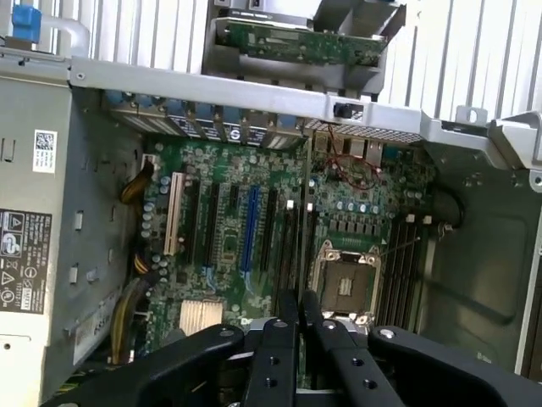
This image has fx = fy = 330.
Prompt: Could you work out the distance between the point at (434, 119) and the processor socket at (346, 283)?
Options: 66.2 cm | 45.3 cm | 31.1 cm | 21.3 cm
Response: 21.3 cm

Prompt: distance from the point at (389, 290) to the point at (170, 136)?
Options: 15.4 cm | 30.5 cm
Response: 30.5 cm

Prompt: Can you tell how far the processor socket at (346, 283) is from the camera?
Options: 38.5 cm | 71.2 cm
Response: 38.5 cm

Prompt: camera to the point at (526, 72) distance pls
Options: 41.1 cm | 28.7 cm
Response: 41.1 cm

Prompt: Depth-wise, the point at (389, 52) or the point at (491, 379): which comes first?
Options: the point at (491, 379) | the point at (389, 52)
Response: the point at (491, 379)

Prompt: the point at (389, 290) further from lens than the point at (434, 119)
Options: Yes | No
Response: Yes

Prompt: From the viewpoint of this shot, is the point at (170, 136) under 20 cm away?
Options: Yes | No
Response: No

